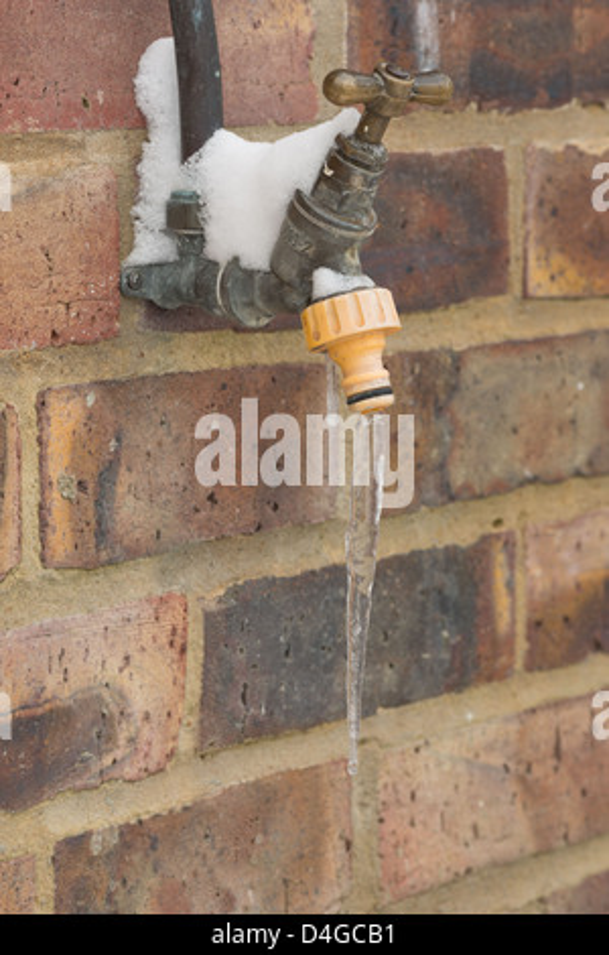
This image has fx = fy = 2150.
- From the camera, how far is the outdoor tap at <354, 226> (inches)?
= 39.7
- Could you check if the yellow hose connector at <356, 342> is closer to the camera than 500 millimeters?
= no
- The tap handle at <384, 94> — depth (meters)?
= 0.967
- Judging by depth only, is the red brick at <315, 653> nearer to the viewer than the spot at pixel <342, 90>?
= no
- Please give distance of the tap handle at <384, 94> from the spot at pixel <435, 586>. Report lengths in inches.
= 14.3
